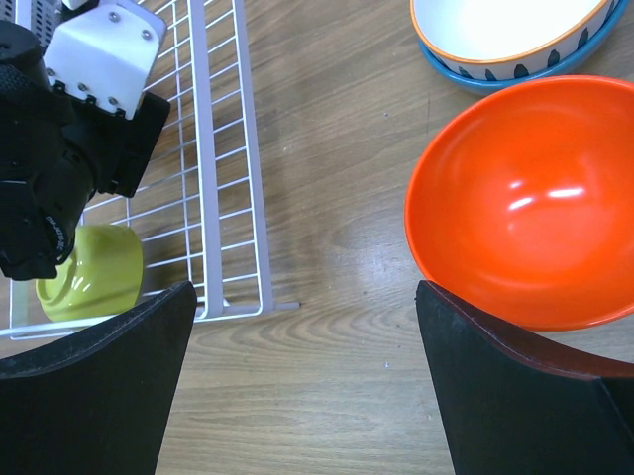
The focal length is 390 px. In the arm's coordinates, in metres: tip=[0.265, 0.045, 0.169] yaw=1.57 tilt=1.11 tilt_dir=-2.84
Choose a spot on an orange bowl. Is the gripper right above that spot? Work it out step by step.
Orange bowl: pixel (520, 200)
Going straight down, the gripper lands at: (422, 294)
Gap right in the picture ~ 0.072 m
Gap up in the picture ~ 0.047 m
Picture right, in the arm's axes = (cos(yaw), sin(yaw)) = (cos(1.57), sin(1.57)) = (0.001, 1.000)
Picture up, in the arm's axes = (-sin(yaw), cos(yaw)) = (-1.000, 0.001)
Move = gap right * picture right + gap up * picture up = 0.072 * (0.001, 1.000) + 0.047 * (-1.000, 0.001) = (-0.047, 0.072) m
New position = tip + move = (0.265, 0.045) + (-0.047, 0.072) = (0.218, 0.117) m
Distance to move = sqrt((-0.047)**2 + 0.072**2) = 0.086 m
Lined up (within 0.02 m)? 0.086 >= 0.02, so no
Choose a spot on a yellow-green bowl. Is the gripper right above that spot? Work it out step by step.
Yellow-green bowl: pixel (97, 282)
Going straight down, the gripper lands at: (422, 294)
Gap right in the picture ~ -0.255 m
Gap up in the picture ~ 0.014 m
Picture right, in the arm's axes = (cos(yaw), sin(yaw)) = (cos(1.57), sin(1.57)) = (0.001, 1.000)
Picture up, in the arm's axes = (-sin(yaw), cos(yaw)) = (-1.000, 0.001)
Move = gap right * picture right + gap up * picture up = -0.255 * (0.001, 1.000) + 0.014 * (-1.000, 0.001) = (-0.014, -0.255) m
New position = tip + move = (0.265, 0.045) + (-0.014, -0.255) = (0.251, -0.210) m
Distance to move = sqrt((-0.014)**2 + (-0.255)**2) = 0.255 m
Lined up (within 0.02 m)? 0.255 >= 0.02, so no
